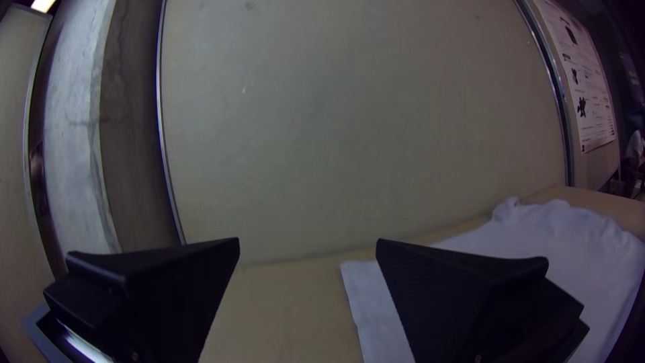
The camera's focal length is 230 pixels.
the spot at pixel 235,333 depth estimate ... 30 centimeters
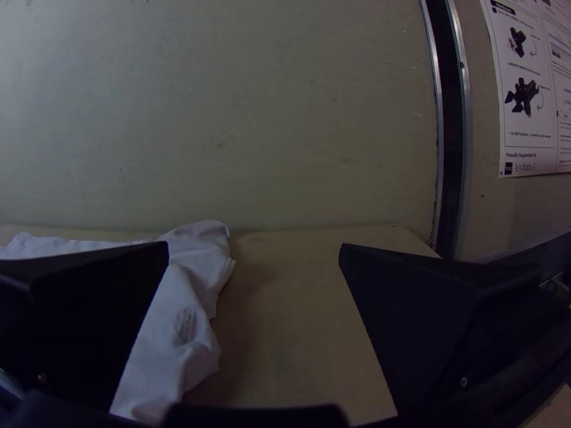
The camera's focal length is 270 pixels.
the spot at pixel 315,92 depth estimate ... 51 centimeters
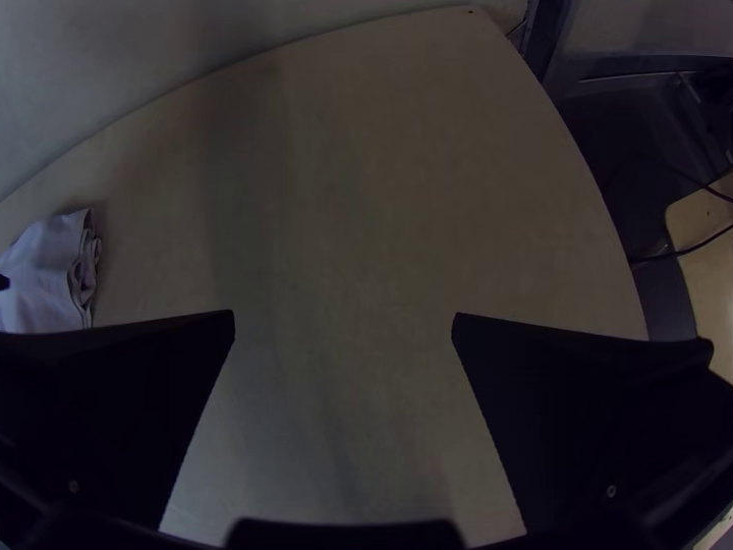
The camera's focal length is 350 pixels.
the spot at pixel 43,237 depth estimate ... 35 centimeters
